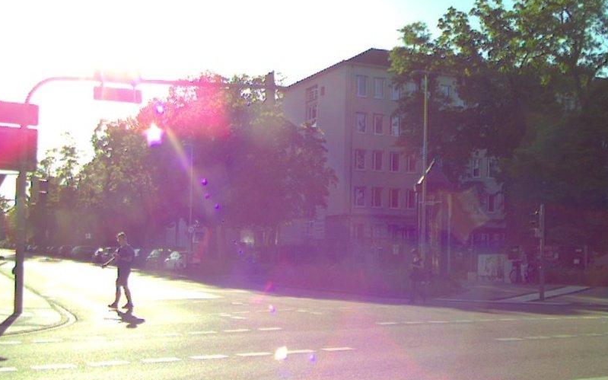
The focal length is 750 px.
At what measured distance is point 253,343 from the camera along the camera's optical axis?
33.9 feet

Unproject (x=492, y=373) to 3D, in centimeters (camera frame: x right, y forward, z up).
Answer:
(199, 816, -189)

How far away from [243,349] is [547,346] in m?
4.22

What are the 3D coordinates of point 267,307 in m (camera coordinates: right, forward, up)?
(-0.85, 16.92, -2.56)

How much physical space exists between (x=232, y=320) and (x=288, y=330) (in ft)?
6.65

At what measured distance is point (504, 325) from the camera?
13621 millimetres

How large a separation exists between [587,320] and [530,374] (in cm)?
770

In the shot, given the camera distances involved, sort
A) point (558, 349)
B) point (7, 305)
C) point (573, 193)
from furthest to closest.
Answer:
point (573, 193)
point (7, 305)
point (558, 349)

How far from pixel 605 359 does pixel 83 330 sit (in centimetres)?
766

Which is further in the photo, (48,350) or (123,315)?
(123,315)

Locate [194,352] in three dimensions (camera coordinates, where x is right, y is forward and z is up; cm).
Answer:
(-138, 923, -195)

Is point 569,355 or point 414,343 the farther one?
point 414,343

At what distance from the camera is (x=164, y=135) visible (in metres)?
64.8

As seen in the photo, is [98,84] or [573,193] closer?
[98,84]

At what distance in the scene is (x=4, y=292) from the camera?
64.2ft

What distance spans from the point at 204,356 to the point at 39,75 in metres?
10.4

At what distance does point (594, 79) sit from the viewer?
4460 centimetres

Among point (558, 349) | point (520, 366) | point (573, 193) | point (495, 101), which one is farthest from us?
point (495, 101)

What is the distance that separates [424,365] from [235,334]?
3.85 meters

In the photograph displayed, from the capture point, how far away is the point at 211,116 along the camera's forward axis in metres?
60.1

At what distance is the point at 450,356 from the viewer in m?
9.42

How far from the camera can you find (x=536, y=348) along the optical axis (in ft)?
34.3

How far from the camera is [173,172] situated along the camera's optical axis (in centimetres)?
6692
